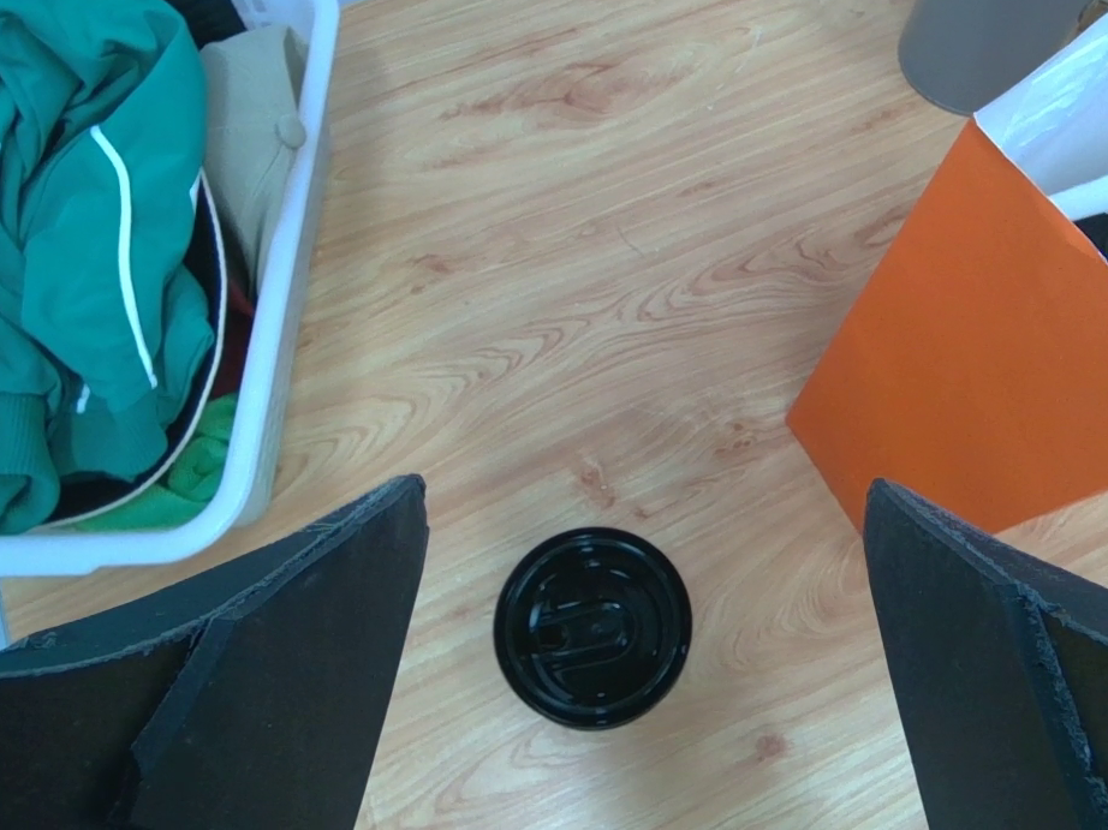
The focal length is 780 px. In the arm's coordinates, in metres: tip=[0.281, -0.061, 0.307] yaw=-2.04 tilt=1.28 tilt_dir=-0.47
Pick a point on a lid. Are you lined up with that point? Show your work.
Lid: at (591, 624)
Where the gripper would land, going straight down: (646, 640)
Gap right in the picture ≈ -0.026 m
Gap up in the picture ≈ 0.008 m
Picture right, in the arm's axes = (cos(yaw), sin(yaw)) = (cos(-2.04), sin(-2.04)) = (-0.452, -0.892)
Picture up, in the arm's axes = (-sin(yaw), cos(yaw)) = (0.892, -0.452)
Move = gap right × picture right + gap up × picture up = -0.026 × (-0.452, -0.892) + 0.008 × (0.892, -0.452) = (0.019, 0.020) m
Goal = tip + move = (0.281, -0.061) + (0.019, 0.020) = (0.300, -0.041) m
Distance to move = √(0.019² + 0.020²) = 0.028 m
Lined up (within 0.02 m)? 0.028 ≥ 0.02, so no
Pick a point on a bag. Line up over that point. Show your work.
Bag: at (1002, 395)
Where the gripper would land, going straight down: (646, 640)
Gap right in the picture ≈ 0.122 m
Gap up in the picture ≈ 0.069 m
Picture right, in the arm's axes = (cos(yaw), sin(yaw)) = (cos(-2.04), sin(-2.04)) = (-0.452, -0.892)
Picture up, in the arm's axes = (-sin(yaw), cos(yaw)) = (0.892, -0.452)
Move = gap right × picture right + gap up × picture up = 0.122 × (-0.452, -0.892) + 0.069 × (0.892, -0.452) = (0.006, -0.140) m
Goal = tip + move = (0.281, -0.061) + (0.006, -0.140) = (0.287, -0.201) m
Distance to move = √(0.006² + (-0.140)²) = 0.140 m
Lined up to begin with (within 0.02 m)? 0.140 ≥ 0.02, so no
